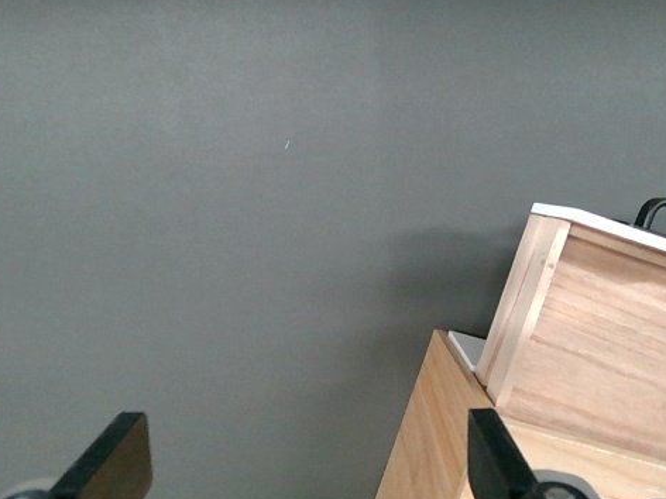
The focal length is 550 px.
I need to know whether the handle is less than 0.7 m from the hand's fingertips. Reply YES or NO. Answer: YES
